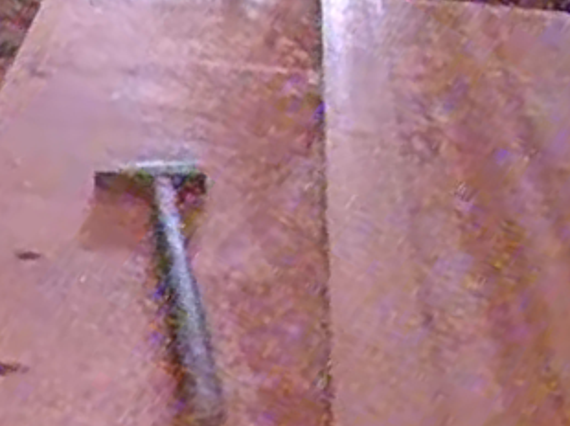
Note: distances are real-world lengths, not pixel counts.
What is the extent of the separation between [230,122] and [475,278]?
14.16 inches

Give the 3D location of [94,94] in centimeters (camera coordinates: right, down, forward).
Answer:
(-21.1, -13.2, 128.8)

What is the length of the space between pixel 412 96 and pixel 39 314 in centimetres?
51.7

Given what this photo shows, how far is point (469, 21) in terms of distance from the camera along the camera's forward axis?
1.139 meters

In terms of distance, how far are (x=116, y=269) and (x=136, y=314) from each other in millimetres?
65

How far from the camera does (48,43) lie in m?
1.350

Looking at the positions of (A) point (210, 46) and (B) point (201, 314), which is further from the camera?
(A) point (210, 46)

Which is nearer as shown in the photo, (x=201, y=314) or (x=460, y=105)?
(x=201, y=314)

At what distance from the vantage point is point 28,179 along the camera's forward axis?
43.57 inches

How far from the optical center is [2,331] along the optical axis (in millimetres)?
872

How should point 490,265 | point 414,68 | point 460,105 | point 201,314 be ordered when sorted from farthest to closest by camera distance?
point 414,68 → point 460,105 → point 490,265 → point 201,314

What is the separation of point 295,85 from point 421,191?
0.256 metres

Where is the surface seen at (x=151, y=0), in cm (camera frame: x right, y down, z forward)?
(-17.1, -27.3, 148.0)

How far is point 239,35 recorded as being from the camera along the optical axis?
4.698ft

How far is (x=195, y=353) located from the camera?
864 millimetres

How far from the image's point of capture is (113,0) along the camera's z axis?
150.4cm

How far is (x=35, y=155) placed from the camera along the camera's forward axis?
116.0 centimetres

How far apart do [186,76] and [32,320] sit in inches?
19.31

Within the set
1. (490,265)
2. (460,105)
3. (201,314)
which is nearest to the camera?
(201,314)

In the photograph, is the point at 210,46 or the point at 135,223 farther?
the point at 210,46

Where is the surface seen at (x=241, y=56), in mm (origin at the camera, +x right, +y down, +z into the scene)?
(-52, -188, 1375)

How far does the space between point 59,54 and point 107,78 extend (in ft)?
0.244

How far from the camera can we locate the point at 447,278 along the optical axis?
1027mm
